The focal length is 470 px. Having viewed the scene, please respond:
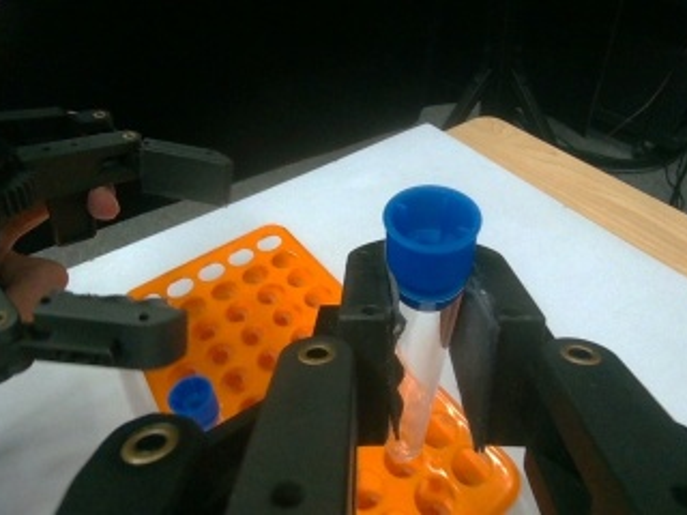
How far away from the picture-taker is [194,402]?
23.6 centimetres

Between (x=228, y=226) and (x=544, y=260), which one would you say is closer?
(x=544, y=260)

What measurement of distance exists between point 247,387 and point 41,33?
0.976 metres

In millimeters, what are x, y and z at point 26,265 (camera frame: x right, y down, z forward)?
(-116, 3, 179)

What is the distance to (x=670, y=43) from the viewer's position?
1163mm

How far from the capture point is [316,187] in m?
0.471

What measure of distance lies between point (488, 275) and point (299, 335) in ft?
0.696

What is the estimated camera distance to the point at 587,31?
1.272 metres

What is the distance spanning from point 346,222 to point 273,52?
911 millimetres

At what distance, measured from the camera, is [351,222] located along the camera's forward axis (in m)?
0.426

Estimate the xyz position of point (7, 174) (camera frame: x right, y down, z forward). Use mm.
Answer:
(-122, -30, 177)

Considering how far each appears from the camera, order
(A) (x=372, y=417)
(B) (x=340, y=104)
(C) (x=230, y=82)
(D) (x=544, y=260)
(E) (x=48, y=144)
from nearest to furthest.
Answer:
(A) (x=372, y=417) → (E) (x=48, y=144) → (D) (x=544, y=260) → (C) (x=230, y=82) → (B) (x=340, y=104)

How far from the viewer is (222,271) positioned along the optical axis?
35.6cm

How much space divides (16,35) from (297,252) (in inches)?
35.45

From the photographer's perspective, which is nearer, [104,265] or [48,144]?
[48,144]

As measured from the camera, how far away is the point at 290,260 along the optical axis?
0.335m

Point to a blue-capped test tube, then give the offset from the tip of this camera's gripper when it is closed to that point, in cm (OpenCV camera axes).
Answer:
(421, 322), offset (-0.2, 0.6, -2.7)

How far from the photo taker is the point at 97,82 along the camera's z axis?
1.024m
